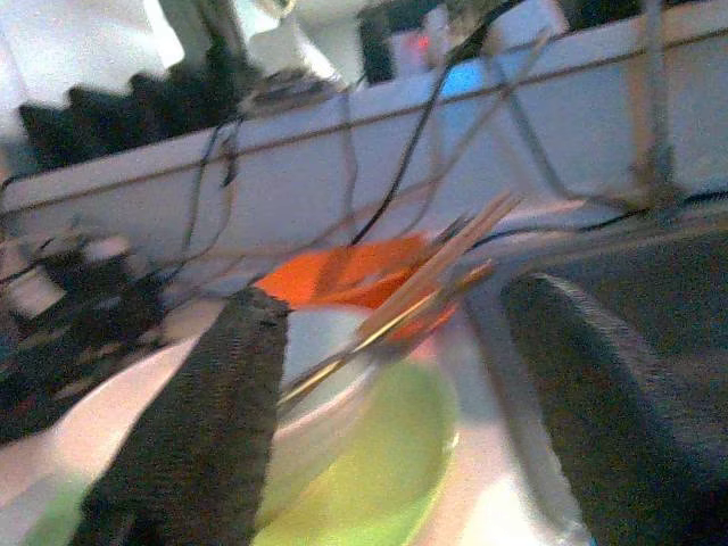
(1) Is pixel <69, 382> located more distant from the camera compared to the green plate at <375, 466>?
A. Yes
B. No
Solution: A
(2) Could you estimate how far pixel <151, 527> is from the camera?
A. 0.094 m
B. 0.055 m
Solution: B
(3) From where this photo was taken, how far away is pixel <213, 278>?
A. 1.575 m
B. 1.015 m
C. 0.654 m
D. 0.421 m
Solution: C
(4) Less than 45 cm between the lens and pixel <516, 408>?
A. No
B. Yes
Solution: B
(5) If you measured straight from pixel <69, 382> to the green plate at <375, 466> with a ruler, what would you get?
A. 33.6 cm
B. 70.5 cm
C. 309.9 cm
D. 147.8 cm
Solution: A
